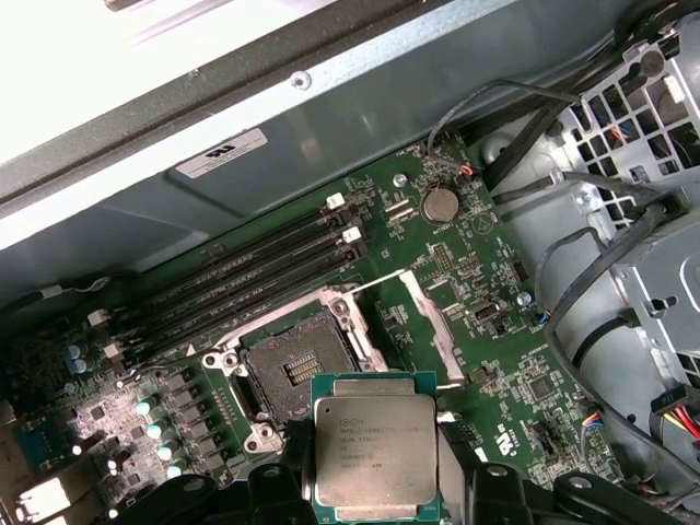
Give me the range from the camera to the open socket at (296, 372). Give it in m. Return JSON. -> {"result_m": 0.252}
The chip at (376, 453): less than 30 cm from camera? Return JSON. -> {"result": true}
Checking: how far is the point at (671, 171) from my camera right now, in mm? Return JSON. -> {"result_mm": 201}
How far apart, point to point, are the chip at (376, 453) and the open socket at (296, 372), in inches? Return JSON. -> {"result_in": 4.5}
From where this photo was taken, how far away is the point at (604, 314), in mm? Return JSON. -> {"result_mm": 263}
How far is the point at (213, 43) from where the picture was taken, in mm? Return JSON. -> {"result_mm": 267}
